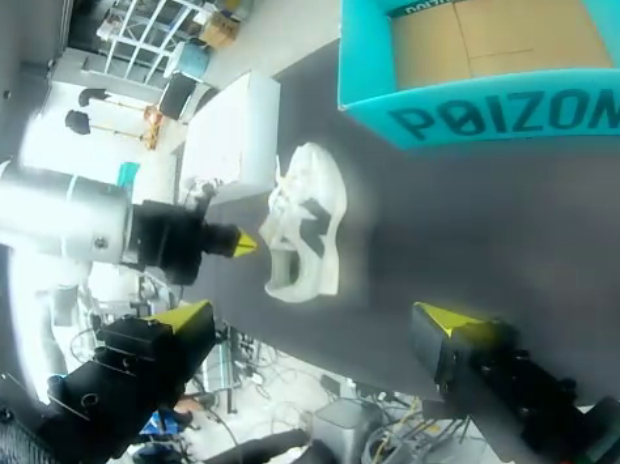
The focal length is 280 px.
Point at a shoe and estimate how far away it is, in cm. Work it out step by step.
Pixel: (308, 200)
Edges: (294, 303), (310, 143)
Apparent size = sqrt((310 - 294)^2 + (303 - 143)^2) = 161 px
Physical size ≈ 28.3 cm
Distance from the camera = focal length * physical size / apparent size = 280 * 28.3 / 161 = 49.2 cm
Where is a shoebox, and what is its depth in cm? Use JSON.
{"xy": [491, 33], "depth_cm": 31.3}
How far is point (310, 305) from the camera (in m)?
0.516
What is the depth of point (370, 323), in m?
0.423
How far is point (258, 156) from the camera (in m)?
0.604
